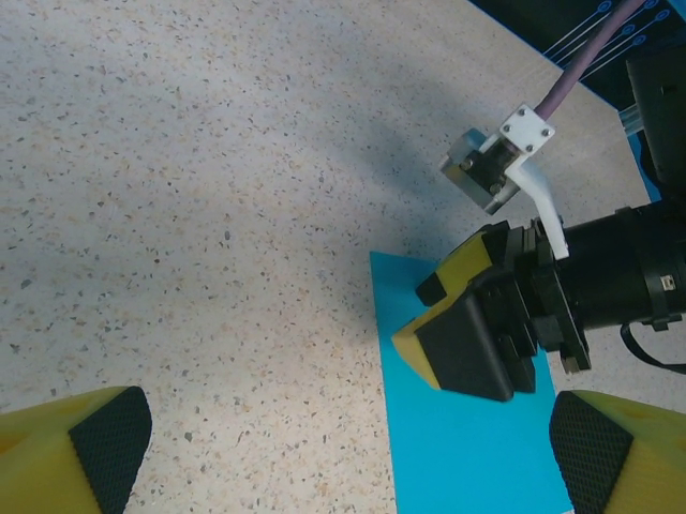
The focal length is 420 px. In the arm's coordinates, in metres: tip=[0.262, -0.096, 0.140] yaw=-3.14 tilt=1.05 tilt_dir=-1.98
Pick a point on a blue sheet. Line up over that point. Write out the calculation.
Blue sheet: pixel (467, 454)
Going straight down, the gripper lands at: (186, 431)
Gap right in the picture ≈ 0.188 m
Gap up in the picture ≈ -0.006 m
Picture right, in the arm's axes = (cos(yaw), sin(yaw)) = (cos(-3.14), sin(-3.14)) = (-1.000, -0.002)
Picture up, in the arm's axes = (-sin(yaw), cos(yaw)) = (0.002, -1.000)
Move = gap right × picture right + gap up × picture up = 0.188 × (-1.000, -0.002) + (-0.006) × (0.002, -1.000) = (-0.188, 0.006) m
Goal = tip + move = (0.262, -0.096) + (-0.188, 0.006) = (0.074, -0.090) m
Distance to move = √((-0.188)² + 0.006²) = 0.188 m
Lined up to begin with (within 0.02 m)? 0.188 ≥ 0.02, so no
